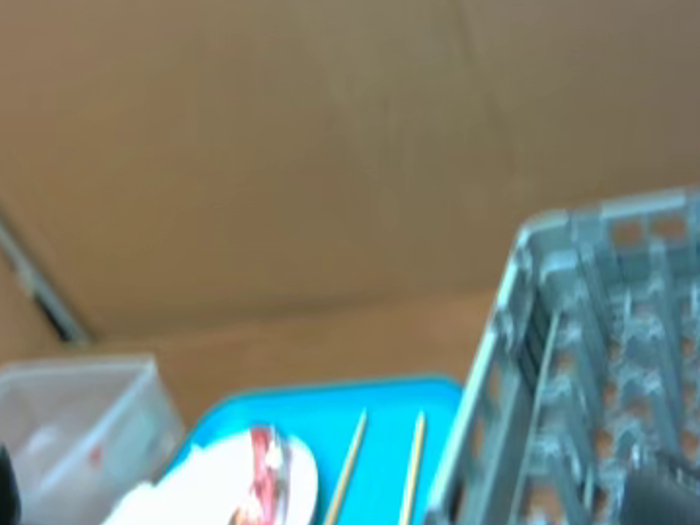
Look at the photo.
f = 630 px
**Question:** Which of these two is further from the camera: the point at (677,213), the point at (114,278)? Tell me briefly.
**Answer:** The farther one is the point at (114,278).

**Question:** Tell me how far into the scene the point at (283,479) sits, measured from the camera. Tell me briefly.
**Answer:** Estimated at 54 centimetres.

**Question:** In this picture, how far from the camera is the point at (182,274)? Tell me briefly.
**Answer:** 91 centimetres from the camera.

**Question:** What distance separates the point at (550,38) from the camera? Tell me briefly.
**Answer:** Close to 56 centimetres.

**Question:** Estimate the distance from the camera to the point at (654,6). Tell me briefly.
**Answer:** I'd estimate 52 centimetres.

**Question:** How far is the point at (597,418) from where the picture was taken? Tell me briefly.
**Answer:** Roughly 48 centimetres from the viewpoint.

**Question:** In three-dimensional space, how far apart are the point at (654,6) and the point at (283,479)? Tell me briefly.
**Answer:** I'd say 49 centimetres.

